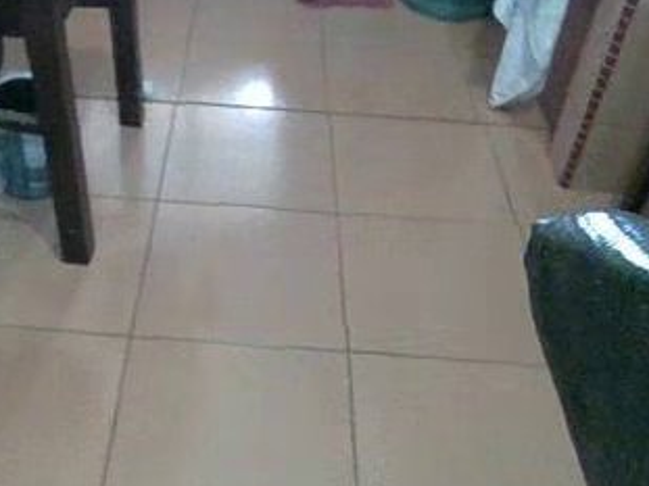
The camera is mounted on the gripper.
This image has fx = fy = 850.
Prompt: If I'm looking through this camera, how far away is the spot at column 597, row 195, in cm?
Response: about 136.6 cm

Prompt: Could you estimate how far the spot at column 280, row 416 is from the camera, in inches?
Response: about 39.1 in

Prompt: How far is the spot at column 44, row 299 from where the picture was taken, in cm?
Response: about 107.8 cm

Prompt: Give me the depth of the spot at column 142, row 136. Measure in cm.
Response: about 136.4 cm

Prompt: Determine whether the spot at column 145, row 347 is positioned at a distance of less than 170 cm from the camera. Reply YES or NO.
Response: YES

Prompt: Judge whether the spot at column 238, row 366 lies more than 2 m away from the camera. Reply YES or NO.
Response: NO

